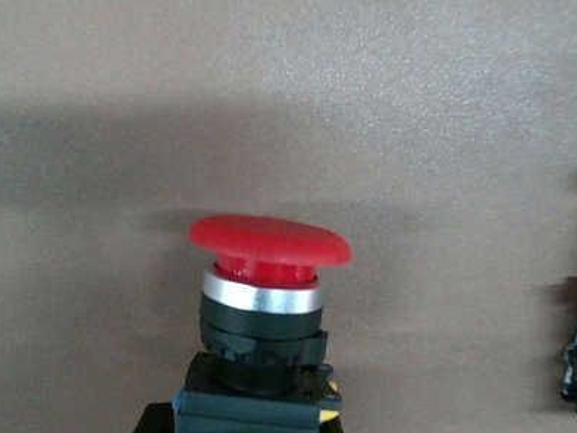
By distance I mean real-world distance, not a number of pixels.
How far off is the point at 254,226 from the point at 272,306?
20 mm

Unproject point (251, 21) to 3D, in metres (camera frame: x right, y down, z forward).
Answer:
(-0.010, -0.053, 0.154)

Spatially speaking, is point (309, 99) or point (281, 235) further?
point (309, 99)

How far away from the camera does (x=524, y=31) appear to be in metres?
0.16

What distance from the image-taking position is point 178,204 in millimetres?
162

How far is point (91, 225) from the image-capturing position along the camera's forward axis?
16.2cm

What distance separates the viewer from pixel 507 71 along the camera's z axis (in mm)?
159

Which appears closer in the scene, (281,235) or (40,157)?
(281,235)

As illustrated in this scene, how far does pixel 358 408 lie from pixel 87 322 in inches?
3.41

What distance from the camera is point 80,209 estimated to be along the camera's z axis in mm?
161

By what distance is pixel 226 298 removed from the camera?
127 millimetres

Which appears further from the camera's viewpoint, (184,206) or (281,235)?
(184,206)

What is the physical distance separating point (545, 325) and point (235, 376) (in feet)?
0.33

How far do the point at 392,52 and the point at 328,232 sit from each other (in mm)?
56

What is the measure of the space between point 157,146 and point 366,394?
0.10 meters

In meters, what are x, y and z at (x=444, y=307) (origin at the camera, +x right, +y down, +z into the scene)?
(0.047, 0.027, 0.170)

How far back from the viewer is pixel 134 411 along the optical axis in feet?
0.56

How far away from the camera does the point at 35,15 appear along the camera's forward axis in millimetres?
151

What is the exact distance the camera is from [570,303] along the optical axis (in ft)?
0.56

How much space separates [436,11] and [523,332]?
9.8 cm

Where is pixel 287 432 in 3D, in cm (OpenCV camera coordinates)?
(0.0, 4.8, 12.6)
